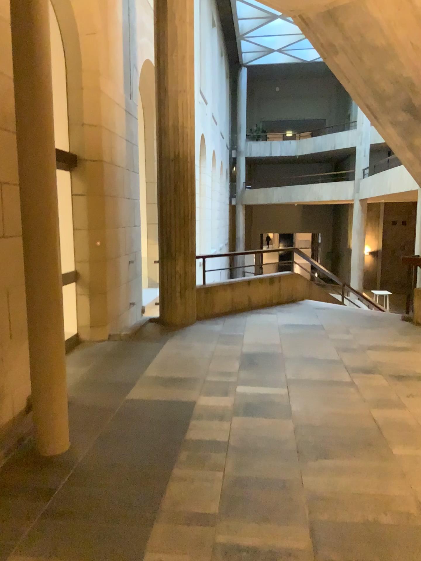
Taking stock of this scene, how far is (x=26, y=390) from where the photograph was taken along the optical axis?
361cm

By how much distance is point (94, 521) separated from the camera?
2.33 meters

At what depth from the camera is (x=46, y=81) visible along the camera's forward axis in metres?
2.74

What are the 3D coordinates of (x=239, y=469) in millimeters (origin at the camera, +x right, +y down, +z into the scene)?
(176, 1168, 2807)

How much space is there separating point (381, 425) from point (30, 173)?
295cm

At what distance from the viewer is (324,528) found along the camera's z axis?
2.29 m

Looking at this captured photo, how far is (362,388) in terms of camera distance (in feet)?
13.5

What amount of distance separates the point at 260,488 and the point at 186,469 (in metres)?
0.47

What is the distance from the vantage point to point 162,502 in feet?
8.16

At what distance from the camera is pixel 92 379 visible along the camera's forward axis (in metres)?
4.32

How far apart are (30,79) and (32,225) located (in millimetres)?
865

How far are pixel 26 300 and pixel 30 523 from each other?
1303mm

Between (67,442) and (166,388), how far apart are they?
118cm

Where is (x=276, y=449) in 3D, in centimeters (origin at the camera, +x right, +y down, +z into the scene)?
(43, 114, 305)

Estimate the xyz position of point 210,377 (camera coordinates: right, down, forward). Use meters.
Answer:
(0.01, 0.97, 4.40)

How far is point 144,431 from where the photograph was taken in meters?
3.29

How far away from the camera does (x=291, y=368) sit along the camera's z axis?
466cm
